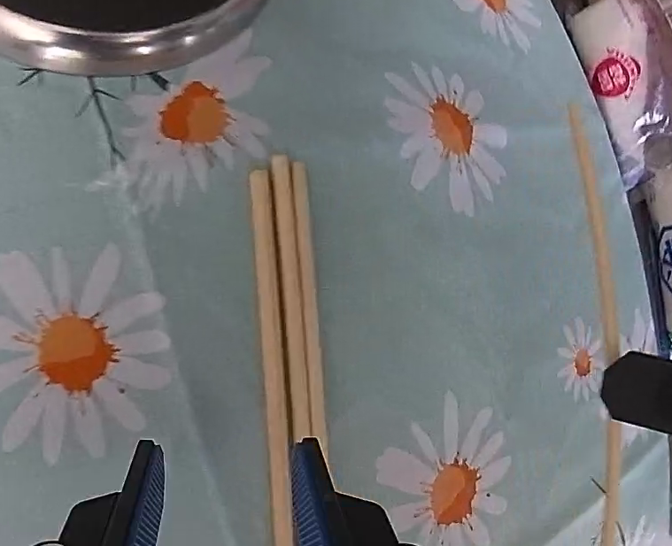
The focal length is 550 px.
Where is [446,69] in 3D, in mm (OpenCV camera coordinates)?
(48, -83, 211)

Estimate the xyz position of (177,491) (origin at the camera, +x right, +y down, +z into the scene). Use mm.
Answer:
(-41, 58, 132)

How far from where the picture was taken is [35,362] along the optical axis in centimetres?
11.9

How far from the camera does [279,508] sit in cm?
14.4

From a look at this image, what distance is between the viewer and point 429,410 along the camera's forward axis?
17.7cm

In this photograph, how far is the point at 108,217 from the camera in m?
0.135

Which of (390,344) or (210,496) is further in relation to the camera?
(390,344)

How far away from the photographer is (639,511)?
0.244 meters

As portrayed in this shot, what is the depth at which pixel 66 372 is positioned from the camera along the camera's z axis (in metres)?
0.123

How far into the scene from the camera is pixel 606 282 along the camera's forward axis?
9.58 inches

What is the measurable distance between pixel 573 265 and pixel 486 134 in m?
0.070

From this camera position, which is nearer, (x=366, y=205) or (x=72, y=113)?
(x=72, y=113)

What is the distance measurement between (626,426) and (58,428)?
9.93 inches

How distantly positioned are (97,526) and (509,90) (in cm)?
22.9

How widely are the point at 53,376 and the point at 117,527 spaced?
5.8 cm

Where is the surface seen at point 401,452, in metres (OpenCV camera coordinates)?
(0.022, 0.057, 0.169)

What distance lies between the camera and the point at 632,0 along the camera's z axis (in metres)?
0.234

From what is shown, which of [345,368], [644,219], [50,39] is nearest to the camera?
[50,39]

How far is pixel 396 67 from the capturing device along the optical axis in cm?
19.6

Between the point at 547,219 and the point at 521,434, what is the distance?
0.091 metres

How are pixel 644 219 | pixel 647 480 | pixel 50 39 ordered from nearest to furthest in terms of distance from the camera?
1. pixel 50 39
2. pixel 647 480
3. pixel 644 219

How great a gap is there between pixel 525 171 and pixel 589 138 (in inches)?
2.57

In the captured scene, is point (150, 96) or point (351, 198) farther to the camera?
point (351, 198)
